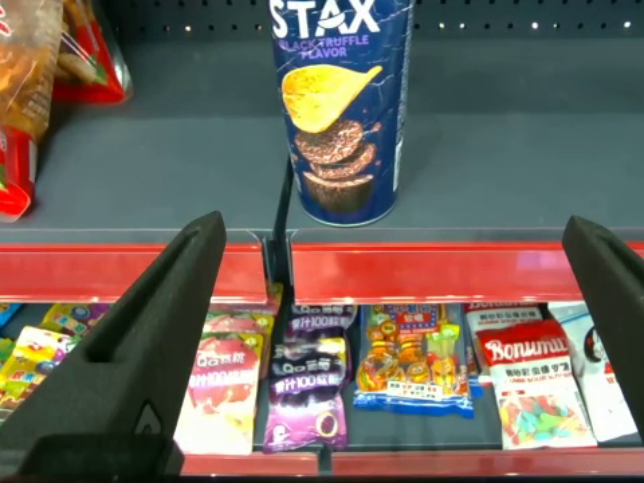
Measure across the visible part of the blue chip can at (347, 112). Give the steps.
Actual span ≈ 6.4 cm
Opposite edges: (285, 112), (404, 112)
Apparent span = 404 - 285 = 119 px
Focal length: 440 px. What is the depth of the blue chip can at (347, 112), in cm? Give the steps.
Distance from the camera = focal length × actual span / apparent span = 440 × 6.4 / 119 = 23.7 cm
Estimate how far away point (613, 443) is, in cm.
59.0
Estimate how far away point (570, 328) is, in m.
0.643
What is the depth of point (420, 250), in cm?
26.7
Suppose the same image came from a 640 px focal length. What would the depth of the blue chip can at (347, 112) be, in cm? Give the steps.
Distance from the camera = focal length × actual span / apparent span = 640 × 6.4 / 119 = 34.4 cm
